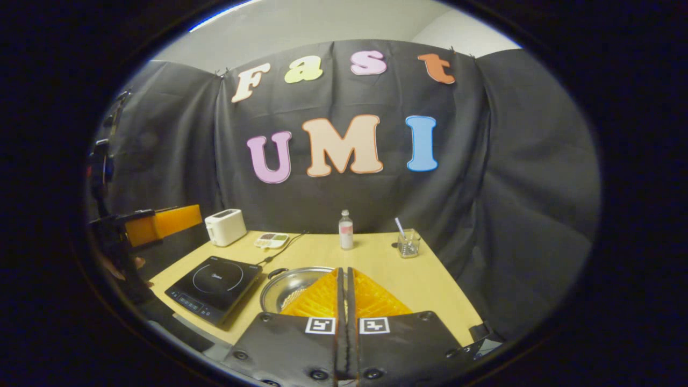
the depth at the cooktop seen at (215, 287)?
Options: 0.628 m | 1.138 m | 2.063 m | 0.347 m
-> 0.347 m
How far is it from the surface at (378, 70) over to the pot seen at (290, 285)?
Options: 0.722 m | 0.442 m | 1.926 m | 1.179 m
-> 1.179 m
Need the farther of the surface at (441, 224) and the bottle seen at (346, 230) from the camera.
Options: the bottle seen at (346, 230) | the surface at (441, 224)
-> the surface at (441, 224)
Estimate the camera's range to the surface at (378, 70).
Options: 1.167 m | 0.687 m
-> 0.687 m
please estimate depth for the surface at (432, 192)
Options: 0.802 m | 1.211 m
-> 0.802 m
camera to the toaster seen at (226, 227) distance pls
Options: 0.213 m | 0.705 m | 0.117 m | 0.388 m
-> 0.705 m
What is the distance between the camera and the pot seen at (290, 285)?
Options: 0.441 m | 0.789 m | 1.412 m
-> 0.441 m
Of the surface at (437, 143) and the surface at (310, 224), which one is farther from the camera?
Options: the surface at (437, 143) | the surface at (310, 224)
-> the surface at (310, 224)
